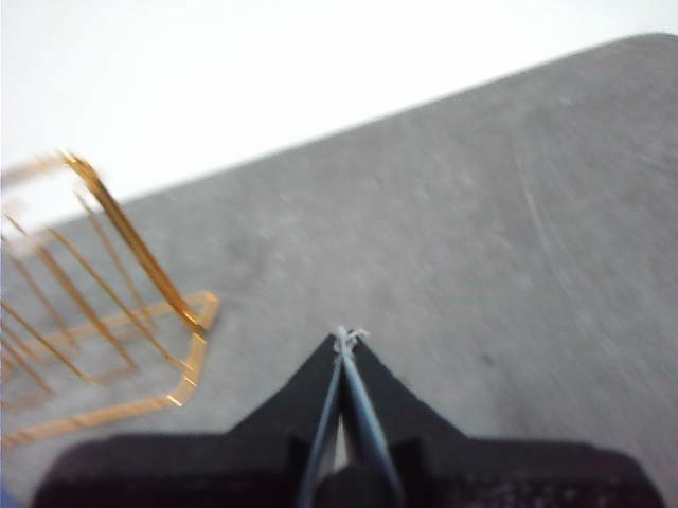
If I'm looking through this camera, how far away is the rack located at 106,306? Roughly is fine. 0.51 meters
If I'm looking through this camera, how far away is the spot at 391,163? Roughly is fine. 0.58 meters
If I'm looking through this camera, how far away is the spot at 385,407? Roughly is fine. 0.09 meters
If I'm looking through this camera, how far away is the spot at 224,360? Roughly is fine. 0.37 meters
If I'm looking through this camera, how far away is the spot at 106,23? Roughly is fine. 0.66 meters
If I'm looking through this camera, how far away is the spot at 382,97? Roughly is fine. 0.73 meters
